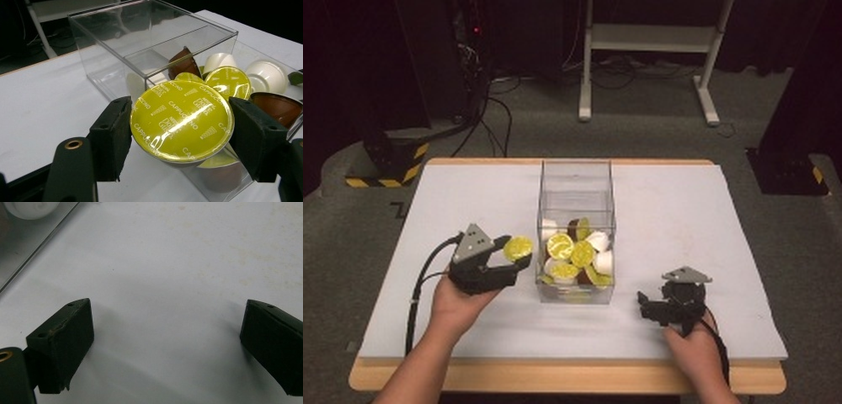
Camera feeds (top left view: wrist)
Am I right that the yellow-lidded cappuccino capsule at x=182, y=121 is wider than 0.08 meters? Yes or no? No.
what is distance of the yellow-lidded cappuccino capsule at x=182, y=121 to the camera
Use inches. Roughly 3.5 inches.
